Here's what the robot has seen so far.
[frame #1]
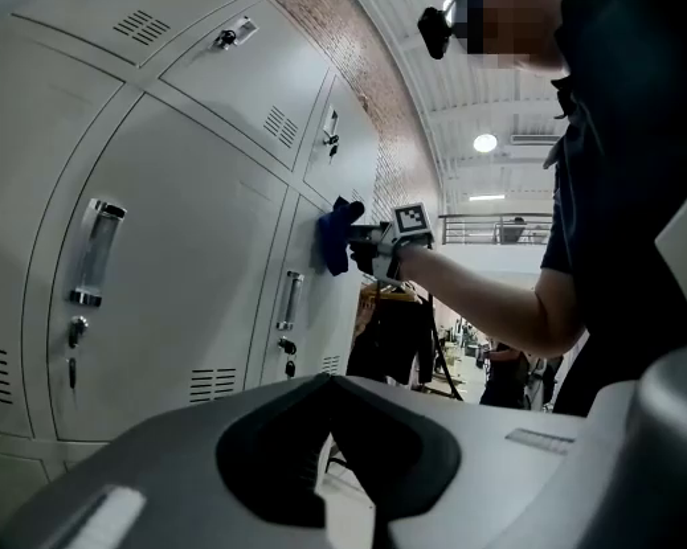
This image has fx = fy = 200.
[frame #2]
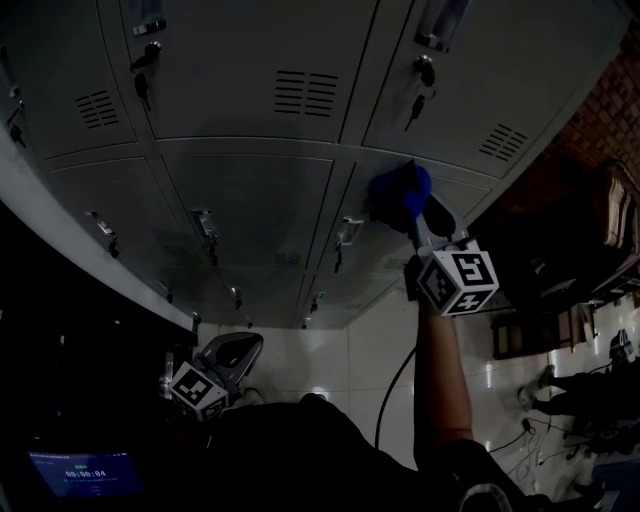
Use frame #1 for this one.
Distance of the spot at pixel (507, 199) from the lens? It's 4.433 m away.
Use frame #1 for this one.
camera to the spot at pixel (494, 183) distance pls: Looks like 4.318 m.
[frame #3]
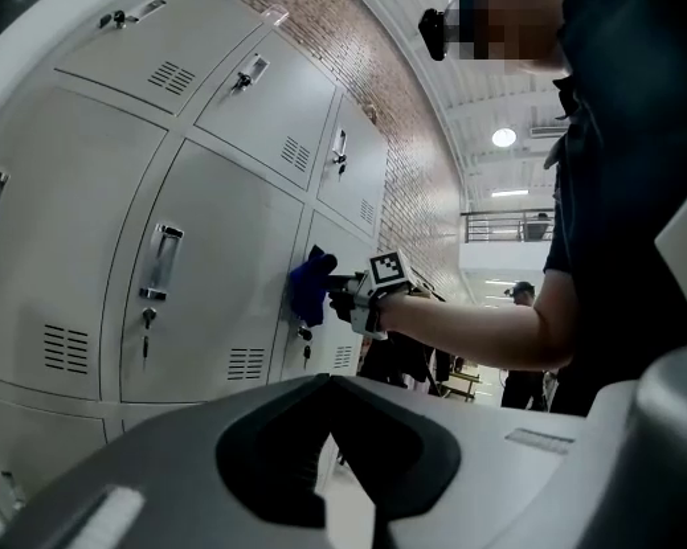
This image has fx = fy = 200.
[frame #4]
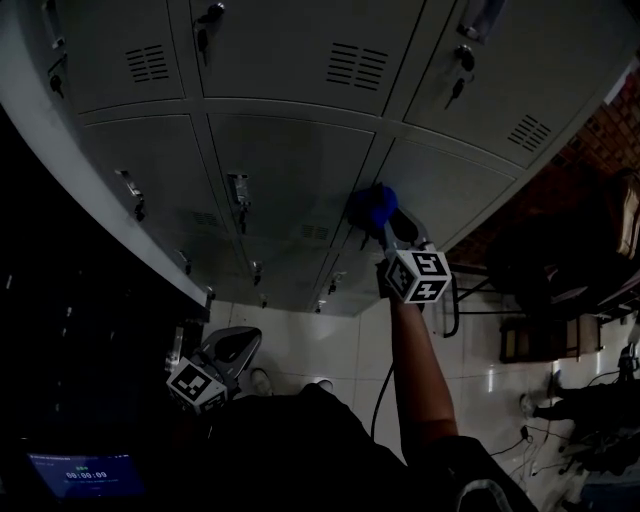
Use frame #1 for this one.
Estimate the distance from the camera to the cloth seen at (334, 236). 0.409 m, roughly.
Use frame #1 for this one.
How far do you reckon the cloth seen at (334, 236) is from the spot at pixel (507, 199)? Estimated: 6.319 m.
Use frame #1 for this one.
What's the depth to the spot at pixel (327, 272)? That's 0.438 m.
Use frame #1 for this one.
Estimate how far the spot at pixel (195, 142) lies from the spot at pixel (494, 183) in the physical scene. Roughly 6.236 m.
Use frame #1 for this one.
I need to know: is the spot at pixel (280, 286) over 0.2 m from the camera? Yep.
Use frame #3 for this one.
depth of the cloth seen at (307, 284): 0.394 m, roughly.
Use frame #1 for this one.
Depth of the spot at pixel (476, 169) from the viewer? It's roughly 4.259 m from the lens.
